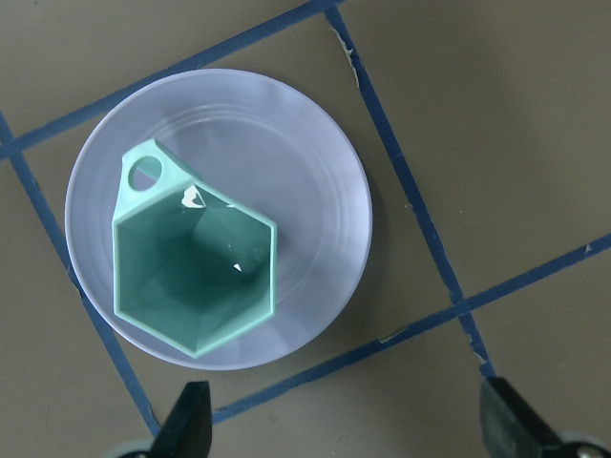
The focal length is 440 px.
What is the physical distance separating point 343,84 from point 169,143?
0.13m

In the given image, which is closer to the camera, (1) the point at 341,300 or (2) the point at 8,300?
(1) the point at 341,300

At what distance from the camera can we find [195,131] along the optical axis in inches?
12.02

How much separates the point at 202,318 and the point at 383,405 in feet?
0.53

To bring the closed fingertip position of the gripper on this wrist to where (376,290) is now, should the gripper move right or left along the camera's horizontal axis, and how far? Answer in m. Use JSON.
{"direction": "right", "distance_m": 0.038}

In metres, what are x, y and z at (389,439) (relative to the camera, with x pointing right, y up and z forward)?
(0.062, -0.157, 0.333)

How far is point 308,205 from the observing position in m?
0.31

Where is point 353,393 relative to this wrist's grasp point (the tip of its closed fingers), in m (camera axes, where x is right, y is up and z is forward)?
(0.021, -0.064, 0.169)

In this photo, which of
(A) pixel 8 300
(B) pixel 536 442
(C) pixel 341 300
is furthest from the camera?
(A) pixel 8 300

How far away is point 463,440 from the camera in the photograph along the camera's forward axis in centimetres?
33.4

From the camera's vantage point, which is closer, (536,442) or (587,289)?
(536,442)

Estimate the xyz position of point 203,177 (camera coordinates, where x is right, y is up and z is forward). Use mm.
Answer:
(-73, 37, 310)

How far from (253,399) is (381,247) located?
0.15 m

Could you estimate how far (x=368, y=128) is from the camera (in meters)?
0.31

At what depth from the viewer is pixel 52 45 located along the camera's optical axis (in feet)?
0.99

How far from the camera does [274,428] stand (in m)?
0.33

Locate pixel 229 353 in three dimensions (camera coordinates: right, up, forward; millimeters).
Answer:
(-54, -84, 304)

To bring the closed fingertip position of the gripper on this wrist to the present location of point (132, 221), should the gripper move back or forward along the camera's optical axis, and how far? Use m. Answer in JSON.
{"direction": "forward", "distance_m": 0.057}

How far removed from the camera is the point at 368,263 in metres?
0.32

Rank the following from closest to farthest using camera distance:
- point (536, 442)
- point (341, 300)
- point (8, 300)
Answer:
point (536, 442), point (341, 300), point (8, 300)

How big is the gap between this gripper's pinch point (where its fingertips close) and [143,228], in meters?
0.14

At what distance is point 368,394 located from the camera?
329mm

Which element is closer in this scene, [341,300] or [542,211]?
[341,300]

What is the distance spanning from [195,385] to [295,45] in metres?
0.24

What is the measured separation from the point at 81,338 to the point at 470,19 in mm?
357

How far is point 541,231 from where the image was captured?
0.32 m

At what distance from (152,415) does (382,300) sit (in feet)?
0.62
